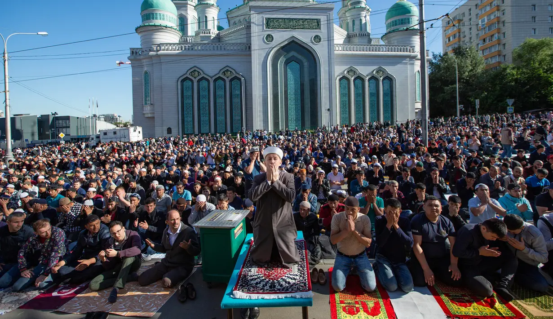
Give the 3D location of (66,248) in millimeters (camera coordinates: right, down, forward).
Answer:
(-3228, 1362, 5176)

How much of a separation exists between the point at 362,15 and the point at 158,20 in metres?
20.5

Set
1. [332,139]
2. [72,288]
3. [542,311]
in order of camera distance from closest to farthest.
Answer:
[542,311] < [72,288] < [332,139]

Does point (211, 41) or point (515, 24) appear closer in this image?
point (211, 41)

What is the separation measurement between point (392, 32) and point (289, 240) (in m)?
32.7

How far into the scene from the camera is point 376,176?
7867 millimetres

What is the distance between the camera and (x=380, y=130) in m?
21.8

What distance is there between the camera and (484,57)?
44250 millimetres

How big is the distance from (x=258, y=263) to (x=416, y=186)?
3406mm

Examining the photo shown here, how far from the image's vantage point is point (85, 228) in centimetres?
571

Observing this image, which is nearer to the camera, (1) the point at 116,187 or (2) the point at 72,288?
(2) the point at 72,288

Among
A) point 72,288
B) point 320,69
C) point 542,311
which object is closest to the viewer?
point 542,311

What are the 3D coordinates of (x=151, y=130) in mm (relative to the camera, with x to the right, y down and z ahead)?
(-10969, -2584, 29609)

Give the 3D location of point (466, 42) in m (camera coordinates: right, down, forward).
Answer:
(28.45, -17.50, 50.59)

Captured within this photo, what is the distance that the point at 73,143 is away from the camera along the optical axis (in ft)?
92.5

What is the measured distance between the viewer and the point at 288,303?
10.6ft

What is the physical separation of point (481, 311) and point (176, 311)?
3372mm

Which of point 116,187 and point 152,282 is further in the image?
point 116,187

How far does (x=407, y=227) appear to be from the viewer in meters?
4.26

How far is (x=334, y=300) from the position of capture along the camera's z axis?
12.9 feet

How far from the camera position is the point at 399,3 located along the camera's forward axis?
31594 mm

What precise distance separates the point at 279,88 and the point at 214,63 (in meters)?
5.88

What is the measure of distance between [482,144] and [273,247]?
11.0 meters
